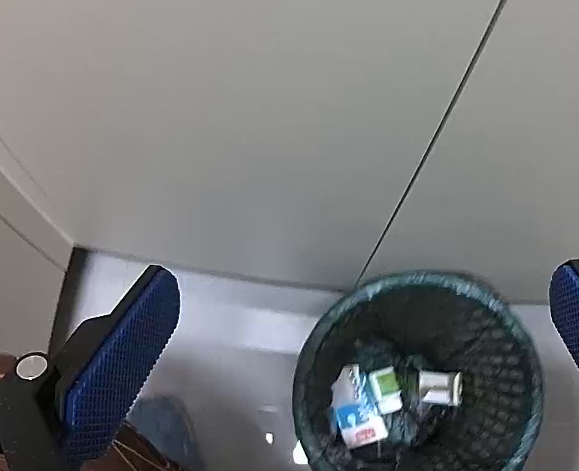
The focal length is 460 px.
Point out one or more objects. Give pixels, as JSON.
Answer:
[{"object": "dark mesh waste basket", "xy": [510, 404]}]

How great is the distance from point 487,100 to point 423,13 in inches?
3.08

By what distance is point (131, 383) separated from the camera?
94 mm

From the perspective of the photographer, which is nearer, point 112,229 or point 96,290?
point 112,229

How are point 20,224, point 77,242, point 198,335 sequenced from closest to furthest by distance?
point 20,224 < point 77,242 < point 198,335

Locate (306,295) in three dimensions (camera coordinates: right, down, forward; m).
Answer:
(0.026, 0.098, 0.754)

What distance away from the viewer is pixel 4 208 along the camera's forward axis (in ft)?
1.574

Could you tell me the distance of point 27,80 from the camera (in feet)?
0.962

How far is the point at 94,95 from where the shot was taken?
0.978 feet

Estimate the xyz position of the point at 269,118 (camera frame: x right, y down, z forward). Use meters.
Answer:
(-0.014, -0.076, 0.297)

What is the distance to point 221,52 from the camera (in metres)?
0.243

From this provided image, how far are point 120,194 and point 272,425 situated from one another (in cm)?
43.1

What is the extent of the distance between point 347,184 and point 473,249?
18.3cm

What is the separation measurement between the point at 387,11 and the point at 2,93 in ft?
1.005

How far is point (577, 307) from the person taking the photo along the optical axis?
9.1 centimetres

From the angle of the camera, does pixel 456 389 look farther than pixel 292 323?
No

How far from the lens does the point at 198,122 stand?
0.312 m

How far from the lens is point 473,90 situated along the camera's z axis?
0.784 feet
